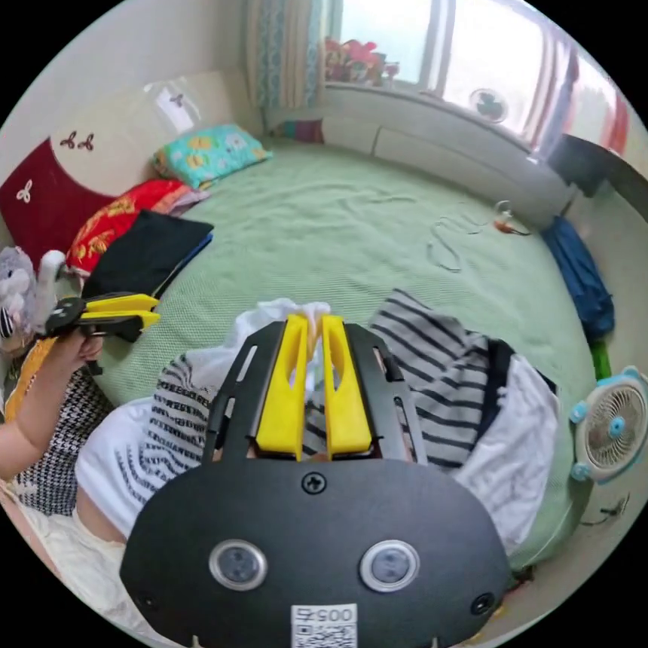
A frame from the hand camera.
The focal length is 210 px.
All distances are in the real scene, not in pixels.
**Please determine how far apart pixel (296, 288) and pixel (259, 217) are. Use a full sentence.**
Taking depth into account, pixel (296, 288) and pixel (259, 217) are 305 millimetres apart.

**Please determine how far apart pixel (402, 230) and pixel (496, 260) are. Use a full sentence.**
Taking depth into account, pixel (402, 230) and pixel (496, 260) are 343 millimetres apart.

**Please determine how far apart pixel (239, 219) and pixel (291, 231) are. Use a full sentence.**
Taking depth into account, pixel (239, 219) and pixel (291, 231) are 187 millimetres apart.

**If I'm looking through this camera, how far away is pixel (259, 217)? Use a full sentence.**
Measured from the camera, pixel (259, 217) is 552 millimetres away.

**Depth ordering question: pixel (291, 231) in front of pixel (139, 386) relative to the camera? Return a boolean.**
false

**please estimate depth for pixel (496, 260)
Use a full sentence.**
Pixel (496, 260) is at a depth of 543 millimetres.

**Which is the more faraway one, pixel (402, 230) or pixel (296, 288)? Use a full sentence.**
Of the two, pixel (402, 230) and pixel (296, 288), the farther is pixel (402, 230).

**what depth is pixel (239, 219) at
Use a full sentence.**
Pixel (239, 219) has a depth from the camera of 553 millimetres.

